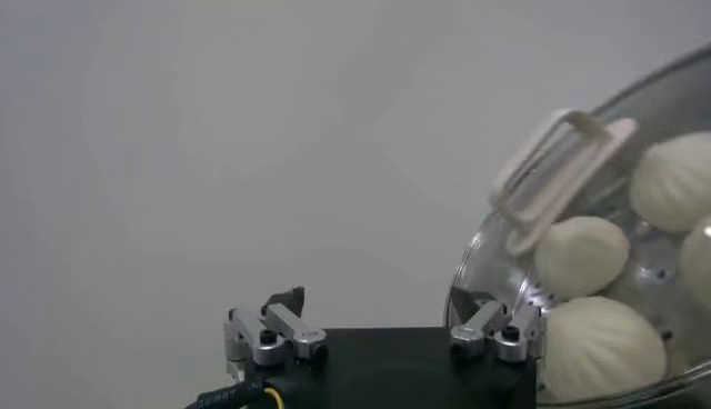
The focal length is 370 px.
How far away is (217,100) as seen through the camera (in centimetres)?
56.3

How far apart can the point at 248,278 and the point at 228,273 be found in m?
0.033

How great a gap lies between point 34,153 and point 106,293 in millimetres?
239

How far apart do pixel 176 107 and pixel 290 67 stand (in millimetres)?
187

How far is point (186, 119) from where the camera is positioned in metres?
0.563

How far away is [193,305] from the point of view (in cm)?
58.9

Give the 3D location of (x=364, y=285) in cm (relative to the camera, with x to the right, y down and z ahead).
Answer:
(1.0, 12.6, 59.9)

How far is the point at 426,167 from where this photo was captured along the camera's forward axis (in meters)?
0.586

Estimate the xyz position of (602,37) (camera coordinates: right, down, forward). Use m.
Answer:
(0.389, -0.272, 0.576)

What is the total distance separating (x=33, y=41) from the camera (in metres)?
0.535

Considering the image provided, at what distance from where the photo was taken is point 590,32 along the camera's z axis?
575 millimetres

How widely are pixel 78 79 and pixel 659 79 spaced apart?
721 mm

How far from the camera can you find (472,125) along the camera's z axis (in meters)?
0.582

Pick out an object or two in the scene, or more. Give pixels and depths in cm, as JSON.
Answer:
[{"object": "baozi", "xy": [580, 256], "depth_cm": 29.6}]

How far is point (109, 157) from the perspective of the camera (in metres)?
0.560
